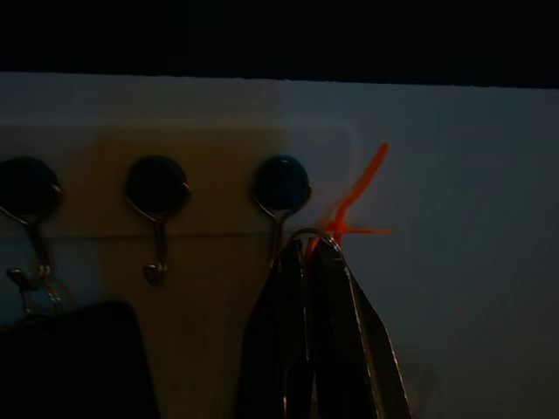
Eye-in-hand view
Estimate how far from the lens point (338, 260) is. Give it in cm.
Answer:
Close to 8.9 centimetres.
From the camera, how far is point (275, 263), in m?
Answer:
Estimated at 0.090 metres.
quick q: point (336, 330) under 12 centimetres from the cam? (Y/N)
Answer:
Y
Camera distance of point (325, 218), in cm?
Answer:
Maybe 12.5 centimetres.
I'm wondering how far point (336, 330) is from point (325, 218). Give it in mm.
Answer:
Approximately 59 millimetres.
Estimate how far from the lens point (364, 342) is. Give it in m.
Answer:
Its depth is about 0.069 metres.
